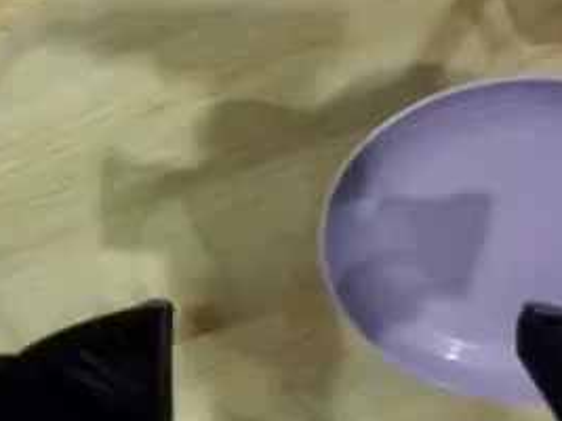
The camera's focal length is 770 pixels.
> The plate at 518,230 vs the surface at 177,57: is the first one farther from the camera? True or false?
False.
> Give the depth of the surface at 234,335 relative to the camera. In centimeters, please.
Around 49 cm.
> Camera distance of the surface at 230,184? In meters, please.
Around 0.49 m.
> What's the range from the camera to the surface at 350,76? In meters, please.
Around 0.49 m.
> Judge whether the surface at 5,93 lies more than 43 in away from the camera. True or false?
False.
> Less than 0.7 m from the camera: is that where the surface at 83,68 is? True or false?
True.
